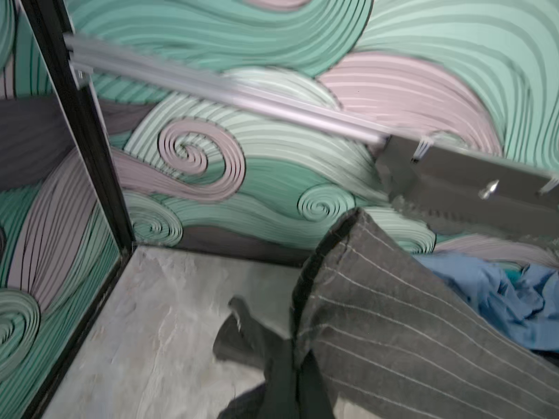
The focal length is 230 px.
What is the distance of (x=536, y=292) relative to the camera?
61.9 cm

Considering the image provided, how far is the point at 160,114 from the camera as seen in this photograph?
1.381ft

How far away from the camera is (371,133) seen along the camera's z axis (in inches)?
15.49

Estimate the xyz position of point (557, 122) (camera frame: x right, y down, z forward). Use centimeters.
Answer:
(48.9, -14.3, 38.7)

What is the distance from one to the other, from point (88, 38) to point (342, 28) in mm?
363

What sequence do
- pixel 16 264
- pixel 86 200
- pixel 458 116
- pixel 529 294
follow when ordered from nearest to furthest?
pixel 16 264 → pixel 458 116 → pixel 86 200 → pixel 529 294

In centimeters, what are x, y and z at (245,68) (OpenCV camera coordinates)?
(-5.1, -20.2, 36.9)

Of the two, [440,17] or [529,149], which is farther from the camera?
[529,149]

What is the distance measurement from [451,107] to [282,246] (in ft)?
1.472

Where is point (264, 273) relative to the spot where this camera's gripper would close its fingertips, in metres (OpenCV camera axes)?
(-0.042, 0.103, 0.516)

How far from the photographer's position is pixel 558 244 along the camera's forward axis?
0.359 m

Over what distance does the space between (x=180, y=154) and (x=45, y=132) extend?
0.591 feet

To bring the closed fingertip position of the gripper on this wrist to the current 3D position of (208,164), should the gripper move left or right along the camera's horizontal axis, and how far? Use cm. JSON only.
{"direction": "left", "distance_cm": 14.6}

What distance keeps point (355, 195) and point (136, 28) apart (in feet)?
1.495

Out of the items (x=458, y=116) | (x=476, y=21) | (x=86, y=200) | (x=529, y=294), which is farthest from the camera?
(x=529, y=294)

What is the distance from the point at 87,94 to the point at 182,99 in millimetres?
143

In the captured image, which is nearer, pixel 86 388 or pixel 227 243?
pixel 86 388

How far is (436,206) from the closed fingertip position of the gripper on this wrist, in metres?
0.311

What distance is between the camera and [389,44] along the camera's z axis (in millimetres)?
337

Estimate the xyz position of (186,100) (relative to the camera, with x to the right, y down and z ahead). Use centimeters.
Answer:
(-15.3, -16.8, 40.3)

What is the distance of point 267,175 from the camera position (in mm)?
491

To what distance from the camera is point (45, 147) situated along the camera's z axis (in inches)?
14.50

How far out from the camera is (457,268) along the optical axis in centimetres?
55.9

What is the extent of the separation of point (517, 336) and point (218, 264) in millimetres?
784

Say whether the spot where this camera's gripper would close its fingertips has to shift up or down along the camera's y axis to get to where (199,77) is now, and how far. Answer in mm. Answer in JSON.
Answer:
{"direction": "up", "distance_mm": 240}

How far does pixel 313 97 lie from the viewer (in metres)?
0.387

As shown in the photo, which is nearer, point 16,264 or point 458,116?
point 16,264
